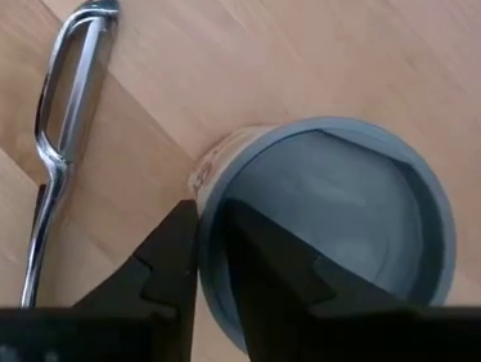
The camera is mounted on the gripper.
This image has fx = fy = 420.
To center the peeler located at (62, 112) on the gripper's axis, what sideways and vertical motion is required? No need to be exact.
=> 52 mm to the left, 17 mm up
how far ahead of the gripper tips is the small tin located at (322, 222) along its axis
No need to be exact.
=> 7 mm
How far ahead along the tool axis is the peeler located at (62, 112) from the TCP? No need to be exact.
=> 48 mm
how far sideways is the small tin located at (322, 222) from the tool tip
No need to be exact.
=> 30 mm to the right
